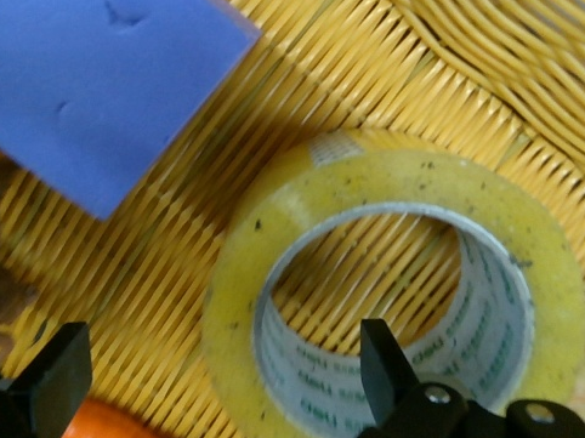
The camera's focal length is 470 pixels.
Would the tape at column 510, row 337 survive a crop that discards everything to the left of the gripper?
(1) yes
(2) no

(1)

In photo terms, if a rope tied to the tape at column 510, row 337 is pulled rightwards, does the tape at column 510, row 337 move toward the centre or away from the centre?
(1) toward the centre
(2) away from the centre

(2)

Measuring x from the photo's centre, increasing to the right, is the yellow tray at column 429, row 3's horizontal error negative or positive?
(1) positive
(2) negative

(1)

